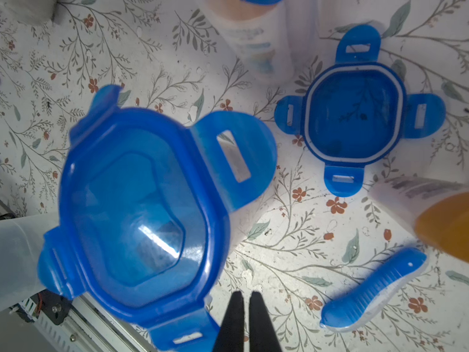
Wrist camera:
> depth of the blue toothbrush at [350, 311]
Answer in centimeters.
approx. 18.9 cm
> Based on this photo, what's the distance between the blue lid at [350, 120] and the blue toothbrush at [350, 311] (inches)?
approx. 6.3 in
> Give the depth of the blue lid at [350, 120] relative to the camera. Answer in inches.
approx. 7.5 in
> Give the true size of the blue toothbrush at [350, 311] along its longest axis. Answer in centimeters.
approx. 10.4 cm
